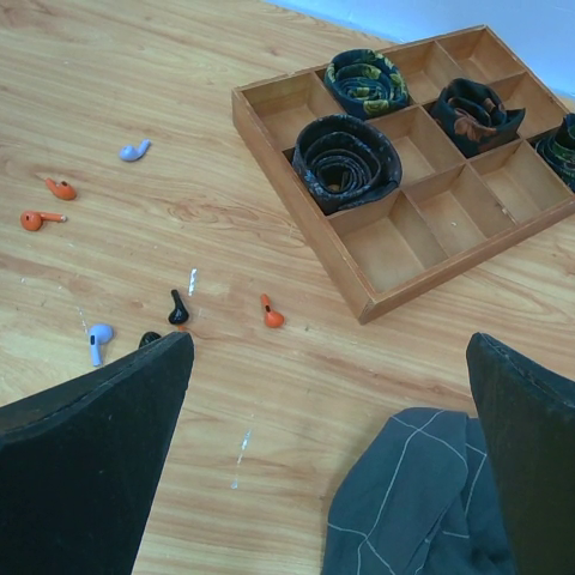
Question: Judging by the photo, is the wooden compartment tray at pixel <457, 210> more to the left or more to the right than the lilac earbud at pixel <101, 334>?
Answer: right

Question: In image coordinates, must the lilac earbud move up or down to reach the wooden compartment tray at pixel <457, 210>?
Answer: up

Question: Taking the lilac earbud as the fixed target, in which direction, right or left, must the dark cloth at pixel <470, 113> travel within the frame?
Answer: left

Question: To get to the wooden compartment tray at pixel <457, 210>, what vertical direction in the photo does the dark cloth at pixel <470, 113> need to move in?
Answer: down

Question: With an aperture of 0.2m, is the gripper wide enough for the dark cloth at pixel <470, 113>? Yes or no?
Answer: Yes.

